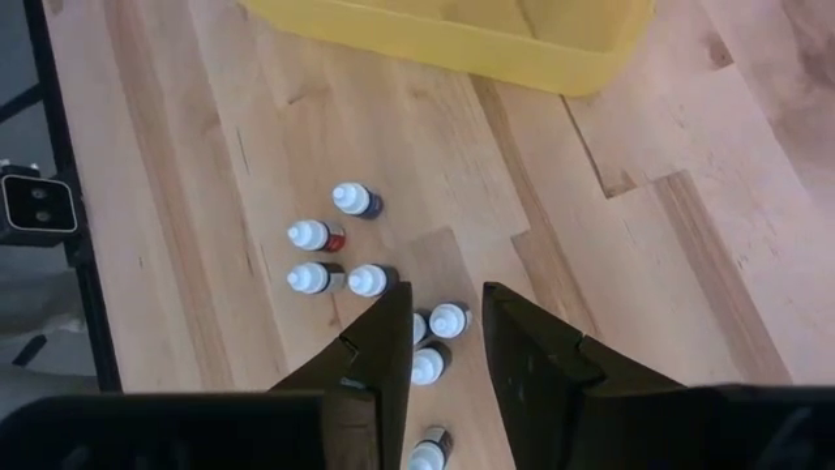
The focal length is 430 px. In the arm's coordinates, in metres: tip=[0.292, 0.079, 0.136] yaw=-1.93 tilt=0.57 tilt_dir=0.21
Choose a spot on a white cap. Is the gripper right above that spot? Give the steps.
White cap: pixel (427, 359)
Where the gripper would land: (515, 290)
Gap right in the picture ≈ -0.040 m
Gap up in the picture ≈ -0.034 m
Picture right, in the arm's axes = (cos(yaw), sin(yaw)) = (cos(-1.93), sin(-1.93)) = (-0.352, -0.936)
Picture up, in the arm's axes = (-sin(yaw), cos(yaw)) = (0.936, -0.352)
Move = gap right × picture right + gap up × picture up = -0.040 × (-0.352, -0.936) + (-0.034) × (0.936, -0.352) = (-0.018, 0.049) m
New position = tip + move = (0.292, 0.079) + (-0.018, 0.049) = (0.274, 0.128) m
Length of the move = √((-0.018)² + 0.049²) = 0.052 m
Lined up (within 0.02 m)? 0.052 ≥ 0.02, so no
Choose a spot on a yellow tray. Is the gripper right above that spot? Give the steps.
Yellow tray: pixel (546, 45)
Where the gripper would land: (515, 290)
Gap right in the picture ≈ 0.024 m
Gap up in the picture ≈ 0.110 m
Picture right, in the arm's axes = (cos(yaw), sin(yaw)) = (cos(-1.93), sin(-1.93)) = (-0.352, -0.936)
Picture up, in the arm's axes = (-sin(yaw), cos(yaw)) = (0.936, -0.352)
Move = gap right × picture right + gap up × picture up = 0.024 × (-0.352, -0.936) + 0.110 × (0.936, -0.352) = (0.095, -0.061) m
New position = tip + move = (0.292, 0.079) + (0.095, -0.061) = (0.387, 0.018) m
Length of the move = √(0.095² + (-0.061)²) = 0.113 m
Lined up (within 0.02 m)? 0.113 ≥ 0.02, so no
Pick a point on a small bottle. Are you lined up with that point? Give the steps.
Small bottle: pixel (358, 201)
Where the gripper would land: (515, 290)
Gap right in the picture ≈ -0.081 m
Gap up in the picture ≈ 0.050 m
Picture right, in the arm's axes = (cos(yaw), sin(yaw)) = (cos(-1.93), sin(-1.93)) = (-0.352, -0.936)
Picture up, in the arm's axes = (-sin(yaw), cos(yaw)) = (0.936, -0.352)
Move = gap right × picture right + gap up × picture up = -0.081 × (-0.352, -0.936) + 0.050 × (0.936, -0.352) = (0.075, 0.058) m
New position = tip + move = (0.292, 0.079) + (0.075, 0.058) = (0.367, 0.137) m
Length of the move = √(0.075² + 0.058²) = 0.095 m
Lined up (within 0.02 m)? 0.095 ≥ 0.02, so no
